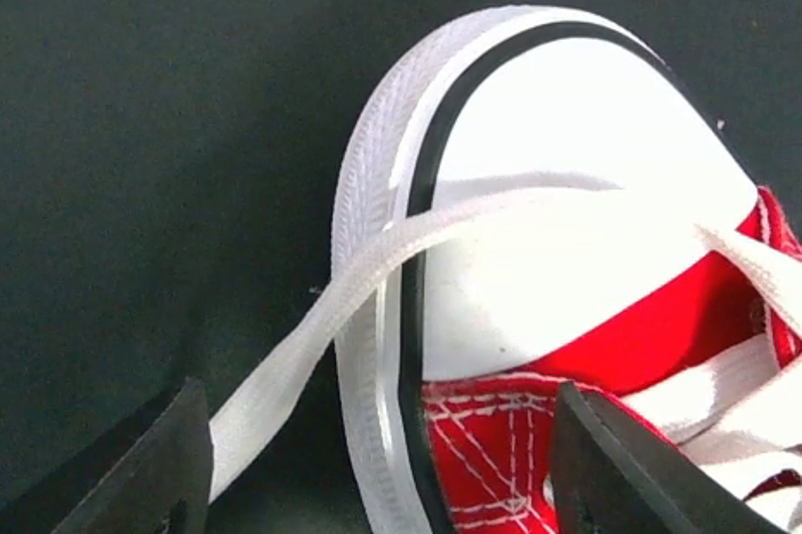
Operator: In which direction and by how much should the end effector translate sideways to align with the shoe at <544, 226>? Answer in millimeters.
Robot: Around 24 millimeters right.
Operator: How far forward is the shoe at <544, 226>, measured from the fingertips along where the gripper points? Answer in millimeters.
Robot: Still 15 millimeters.
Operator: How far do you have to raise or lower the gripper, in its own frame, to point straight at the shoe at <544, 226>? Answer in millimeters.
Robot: Move the gripper 24 millimeters up.
